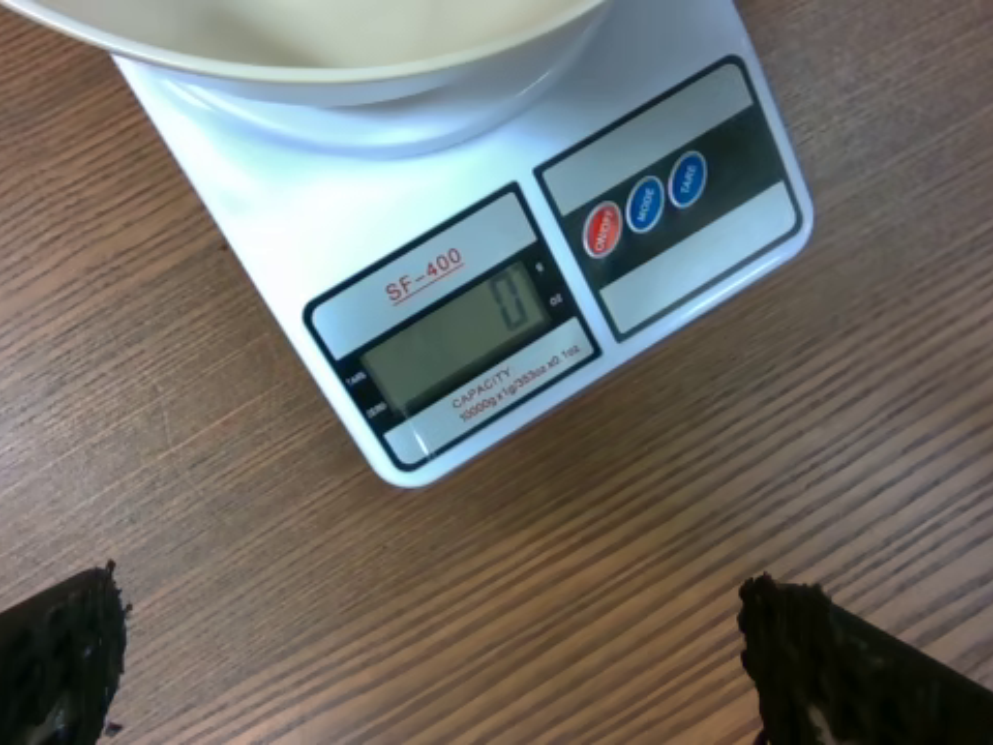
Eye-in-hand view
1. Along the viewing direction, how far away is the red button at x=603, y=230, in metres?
0.188 metres
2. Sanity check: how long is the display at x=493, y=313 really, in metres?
0.050 metres
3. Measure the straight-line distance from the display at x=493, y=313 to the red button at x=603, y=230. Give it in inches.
1.5 inches
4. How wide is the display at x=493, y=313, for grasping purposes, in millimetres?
17 millimetres
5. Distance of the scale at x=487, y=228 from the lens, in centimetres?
18.1 centimetres
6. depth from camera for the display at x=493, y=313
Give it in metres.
0.187 metres
